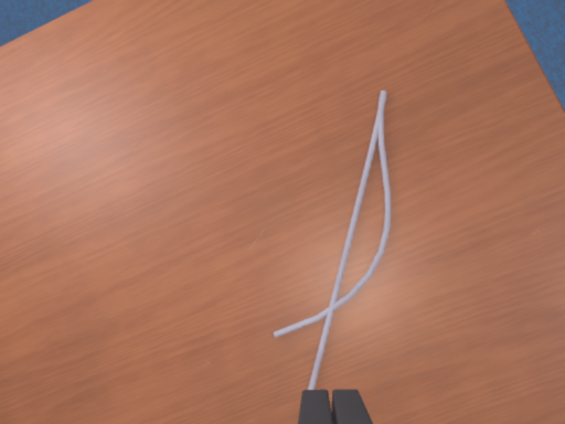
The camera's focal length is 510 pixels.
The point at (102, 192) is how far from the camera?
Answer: 44.1 cm
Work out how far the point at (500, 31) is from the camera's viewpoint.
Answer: 39.9 cm
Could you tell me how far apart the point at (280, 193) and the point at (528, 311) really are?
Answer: 20.6 cm
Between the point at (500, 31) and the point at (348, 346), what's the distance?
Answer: 27.4 cm
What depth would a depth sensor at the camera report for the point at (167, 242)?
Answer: 42.5 cm
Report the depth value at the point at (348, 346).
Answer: 38.9 cm
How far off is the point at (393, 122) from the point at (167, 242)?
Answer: 21.0 cm
